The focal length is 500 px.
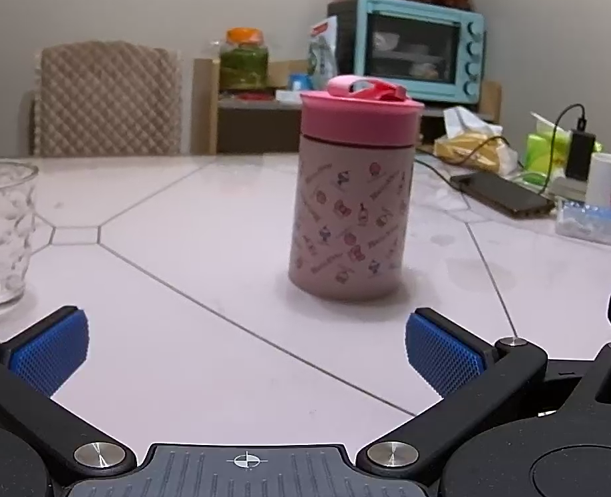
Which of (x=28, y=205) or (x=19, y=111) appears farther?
(x=19, y=111)

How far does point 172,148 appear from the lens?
1.276 m

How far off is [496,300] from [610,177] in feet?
1.143

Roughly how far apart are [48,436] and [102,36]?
1.410m

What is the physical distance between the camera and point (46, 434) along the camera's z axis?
0.066m

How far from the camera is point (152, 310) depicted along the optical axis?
31.6cm

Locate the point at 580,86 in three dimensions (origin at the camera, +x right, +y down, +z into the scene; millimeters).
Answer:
(717, -383, 1092)

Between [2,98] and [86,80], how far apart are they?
12.03 inches

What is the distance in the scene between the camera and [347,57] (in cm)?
131.2

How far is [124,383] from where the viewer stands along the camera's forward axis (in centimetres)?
24.3

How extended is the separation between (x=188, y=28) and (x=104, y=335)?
123.7cm

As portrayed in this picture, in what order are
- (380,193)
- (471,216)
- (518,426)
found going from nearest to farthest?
(518,426) < (380,193) < (471,216)

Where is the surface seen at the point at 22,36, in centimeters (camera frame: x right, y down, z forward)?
(-78.0, -58.0, 114.8)

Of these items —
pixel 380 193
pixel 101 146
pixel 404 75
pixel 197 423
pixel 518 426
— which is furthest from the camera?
pixel 404 75

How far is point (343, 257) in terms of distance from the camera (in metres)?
0.343

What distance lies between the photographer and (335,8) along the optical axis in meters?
1.340

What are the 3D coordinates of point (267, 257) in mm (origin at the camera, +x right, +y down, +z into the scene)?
(-31, 8, 420)

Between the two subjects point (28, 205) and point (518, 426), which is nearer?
point (518, 426)

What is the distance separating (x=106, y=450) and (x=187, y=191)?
1.749ft

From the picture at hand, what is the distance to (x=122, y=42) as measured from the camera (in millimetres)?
1167

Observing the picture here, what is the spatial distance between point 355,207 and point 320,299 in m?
0.071

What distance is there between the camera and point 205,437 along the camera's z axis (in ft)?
0.706

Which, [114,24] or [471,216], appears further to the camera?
[114,24]
